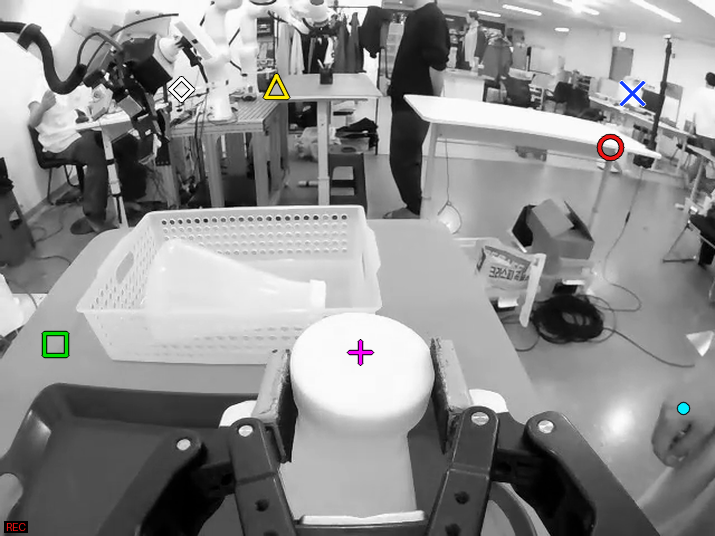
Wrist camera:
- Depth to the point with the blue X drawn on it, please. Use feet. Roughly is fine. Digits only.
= 14
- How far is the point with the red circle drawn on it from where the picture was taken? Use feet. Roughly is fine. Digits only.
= 5
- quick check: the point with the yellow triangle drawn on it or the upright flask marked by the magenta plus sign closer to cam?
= upright flask marked by the magenta plus sign
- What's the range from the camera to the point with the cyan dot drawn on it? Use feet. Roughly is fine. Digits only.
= 1
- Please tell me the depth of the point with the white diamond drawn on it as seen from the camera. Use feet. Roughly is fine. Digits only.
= 8
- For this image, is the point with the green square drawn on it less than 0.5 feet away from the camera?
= No.
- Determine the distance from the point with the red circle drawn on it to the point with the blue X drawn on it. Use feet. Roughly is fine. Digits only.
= 15
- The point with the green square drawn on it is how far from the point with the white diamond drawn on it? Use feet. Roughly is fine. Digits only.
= 8
